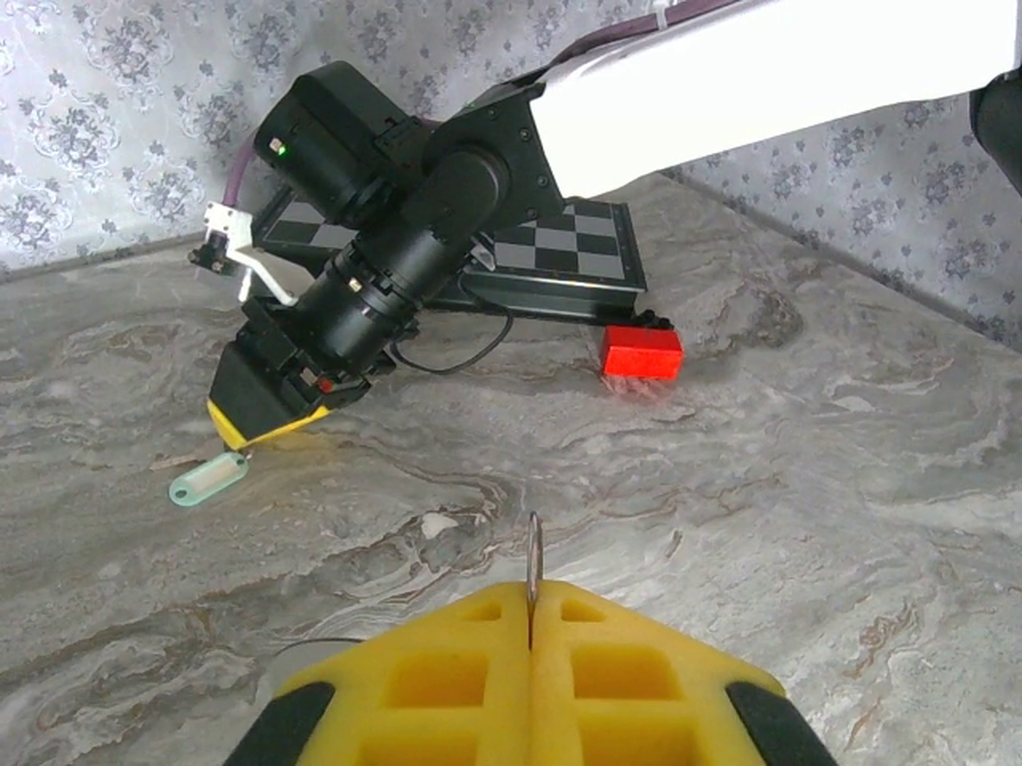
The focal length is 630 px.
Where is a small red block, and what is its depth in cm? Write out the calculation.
Location: (636, 351)
Opposite edges: (602, 349), (682, 355)
Apparent size = sqrt((682 - 602)**2 + (355 - 349)**2) = 80 px
Real size ~ 6.3 cm
Distance = focal length * real size / apparent size = 630 * 6.3 / 80 = 49.6 cm
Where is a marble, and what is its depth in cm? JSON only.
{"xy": [804, 503], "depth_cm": 42.7}
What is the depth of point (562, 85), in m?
0.274
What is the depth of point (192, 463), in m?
0.400
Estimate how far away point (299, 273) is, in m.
0.409
